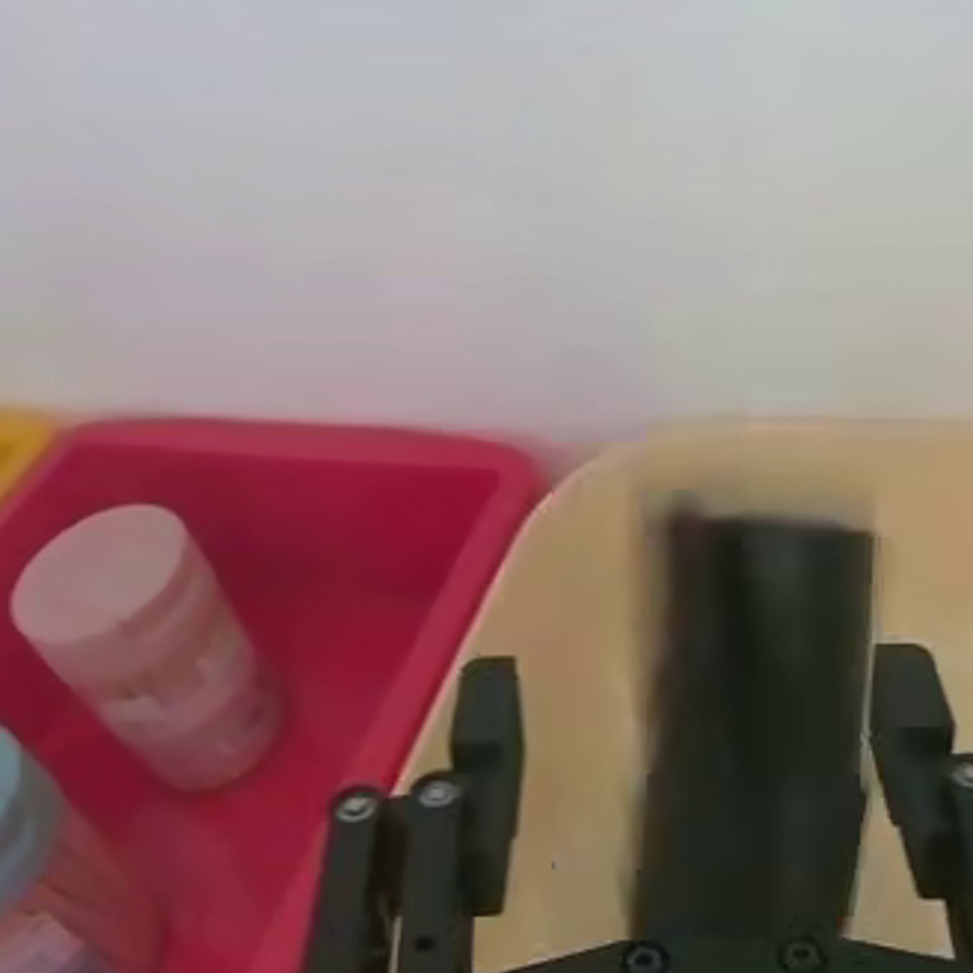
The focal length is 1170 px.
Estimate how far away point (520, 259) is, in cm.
31.4
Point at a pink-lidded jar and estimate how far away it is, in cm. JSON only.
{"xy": [123, 606], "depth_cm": 31.2}
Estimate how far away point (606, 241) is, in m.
0.301
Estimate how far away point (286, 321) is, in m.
0.359
